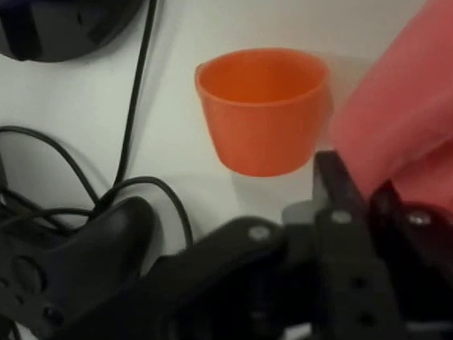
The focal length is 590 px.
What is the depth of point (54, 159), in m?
0.382
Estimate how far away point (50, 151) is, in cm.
38.1
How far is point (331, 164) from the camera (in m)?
0.158
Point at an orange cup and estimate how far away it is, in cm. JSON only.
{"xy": [261, 85], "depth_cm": 28.0}
